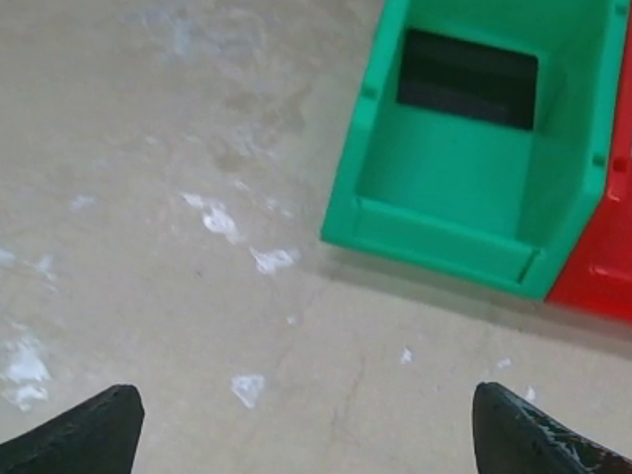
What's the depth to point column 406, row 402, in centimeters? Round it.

About 33 cm.

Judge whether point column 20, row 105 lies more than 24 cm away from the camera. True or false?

True.

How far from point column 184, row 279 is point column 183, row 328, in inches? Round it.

About 1 in.

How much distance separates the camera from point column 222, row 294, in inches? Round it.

I'd estimate 13 in.

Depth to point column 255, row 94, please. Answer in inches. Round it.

I'd say 15 in.

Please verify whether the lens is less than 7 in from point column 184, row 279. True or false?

False.

